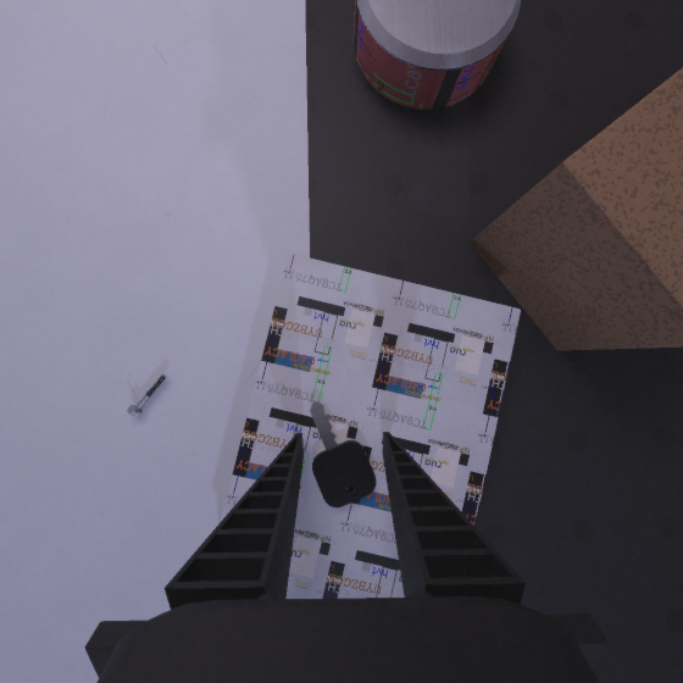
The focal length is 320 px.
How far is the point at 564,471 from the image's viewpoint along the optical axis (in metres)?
0.183

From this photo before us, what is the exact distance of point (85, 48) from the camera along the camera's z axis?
0.191m

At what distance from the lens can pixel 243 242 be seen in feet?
0.612

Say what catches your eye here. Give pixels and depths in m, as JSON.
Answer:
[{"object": "bolt", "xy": [137, 407], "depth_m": 0.176}, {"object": "key", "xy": [340, 465], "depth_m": 0.151}, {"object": "book", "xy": [367, 390], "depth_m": 0.157}, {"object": "box", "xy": [603, 236], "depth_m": 0.116}, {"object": "can", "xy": [429, 46], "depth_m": 0.157}]

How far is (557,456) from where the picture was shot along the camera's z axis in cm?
18.3

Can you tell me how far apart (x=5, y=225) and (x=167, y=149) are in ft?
0.338

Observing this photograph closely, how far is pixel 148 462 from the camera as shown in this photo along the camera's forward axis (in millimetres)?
179

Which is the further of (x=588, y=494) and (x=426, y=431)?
(x=588, y=494)

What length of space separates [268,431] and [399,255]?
121 millimetres

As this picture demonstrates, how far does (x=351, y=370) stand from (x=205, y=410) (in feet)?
0.294

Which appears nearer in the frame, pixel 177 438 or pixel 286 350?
pixel 286 350

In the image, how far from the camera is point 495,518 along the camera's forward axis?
0.181 m

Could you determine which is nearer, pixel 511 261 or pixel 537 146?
pixel 511 261

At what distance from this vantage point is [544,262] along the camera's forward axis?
148 mm

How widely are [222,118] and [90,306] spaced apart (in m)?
0.135

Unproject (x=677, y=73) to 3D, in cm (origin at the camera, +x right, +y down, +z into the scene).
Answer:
(11.9, -9.4, 11.2)

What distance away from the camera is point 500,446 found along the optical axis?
0.183 metres

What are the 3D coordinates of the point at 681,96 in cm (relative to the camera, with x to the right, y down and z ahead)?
(11.9, -8.6, 11.2)
